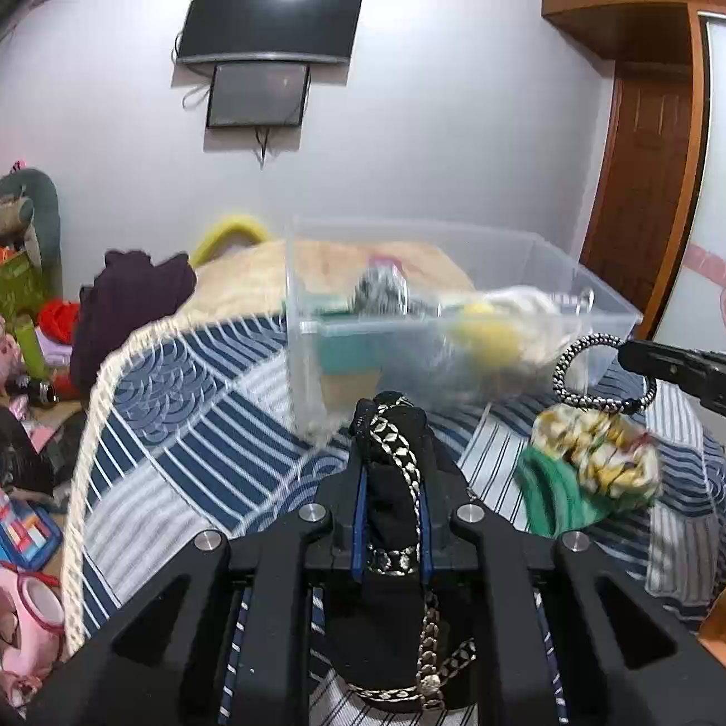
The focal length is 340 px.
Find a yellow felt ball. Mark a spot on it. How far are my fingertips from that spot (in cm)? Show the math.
Where the fingertips would meet: at (393, 451), depth ≈ 13.1 cm
Yellow felt ball: at (490, 336), depth ≈ 18.3 cm
Ahead = object depth - fingertip depth = 18.3 - 13.1 = 5.2 cm
Right of the fingertips ≈ 5.3 cm
Down from the fingertips ≈ -4.9 cm
Straight-line distance = √(ahead² + right² + down²) = √(5.2² + 5.3² + (-4.9)²) = 8.9 cm
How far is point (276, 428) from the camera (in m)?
0.191
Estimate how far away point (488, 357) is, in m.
0.197
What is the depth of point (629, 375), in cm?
27.4
